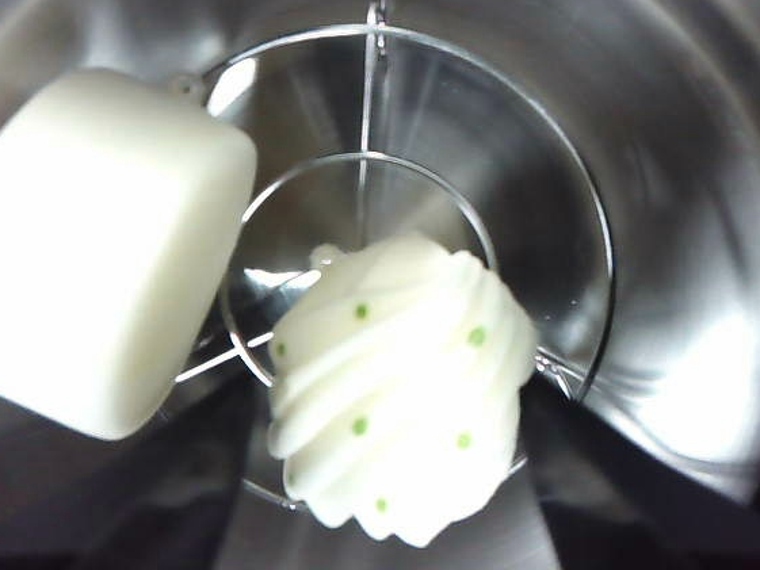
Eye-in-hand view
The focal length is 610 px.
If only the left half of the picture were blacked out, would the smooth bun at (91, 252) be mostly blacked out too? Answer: yes
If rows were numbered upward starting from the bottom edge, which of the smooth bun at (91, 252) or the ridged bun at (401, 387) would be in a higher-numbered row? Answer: the smooth bun
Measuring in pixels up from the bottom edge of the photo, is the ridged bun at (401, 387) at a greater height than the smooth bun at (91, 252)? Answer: no
